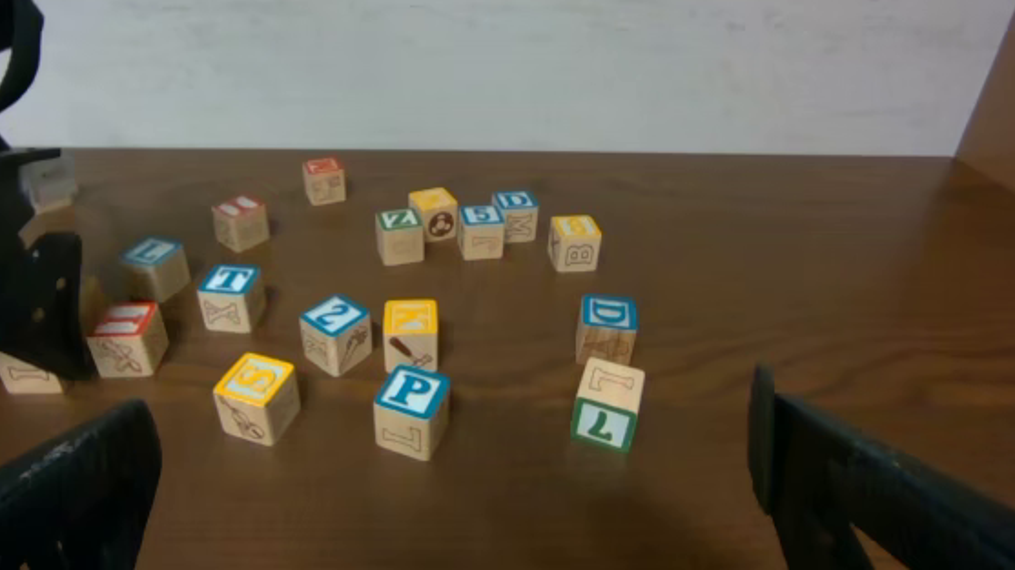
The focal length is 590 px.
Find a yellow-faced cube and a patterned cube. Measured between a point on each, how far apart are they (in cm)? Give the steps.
Yellow-faced cube: at (573, 241), depth ≈ 42.6 cm
Patterned cube: at (334, 323), depth ≈ 33.4 cm
Difference in the image plane ≈ 16.1 cm
Depth difference = 42.6 - 33.4 = 9.2 cm
Distance = √(difference in the image plane² + depth difference²) = √(16.1² + 9.2²) = 18.5 cm
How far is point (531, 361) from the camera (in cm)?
35.7
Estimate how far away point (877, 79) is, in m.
0.608
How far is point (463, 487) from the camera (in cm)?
28.2
